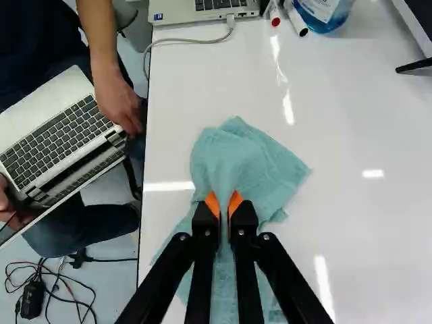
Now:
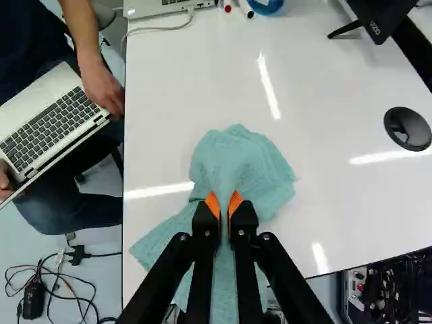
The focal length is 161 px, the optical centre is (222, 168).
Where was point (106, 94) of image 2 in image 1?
[121, 110]
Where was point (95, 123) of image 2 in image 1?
[107, 139]
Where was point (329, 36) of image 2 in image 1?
[397, 70]
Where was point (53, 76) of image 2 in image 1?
[62, 82]
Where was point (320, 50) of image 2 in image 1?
[388, 87]
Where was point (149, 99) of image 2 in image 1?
[175, 135]
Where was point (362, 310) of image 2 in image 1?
out of view
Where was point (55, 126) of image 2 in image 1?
[62, 140]
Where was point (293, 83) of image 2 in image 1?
[356, 129]
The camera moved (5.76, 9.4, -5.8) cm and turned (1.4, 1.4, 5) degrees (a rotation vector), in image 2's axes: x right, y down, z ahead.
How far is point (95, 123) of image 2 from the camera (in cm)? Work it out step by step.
Same point in image 1: (107, 139)
Lens distortion: small
Without the rotation = (107, 139) rotated by (-1.4, -1.4, -5) degrees = (99, 153)
Parallax in y = 153 − 123 = 30 px
Pixels from centre = 153 − 168 = -15 px
Depth = (focal length × move down − pixels from centre × move ahead) ÷ parallax = (161 × 9.4 − (-15) × (-5.8)) ÷ 30 = (1513.4 − 87) ÷ 30 = 1426.4 ÷ 30 = 47.5 cm
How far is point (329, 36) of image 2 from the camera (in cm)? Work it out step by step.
Same point in image 1: (397, 70)
Lens distortion: too large to triangulate
Depth by eye ≈ 34.7 cm
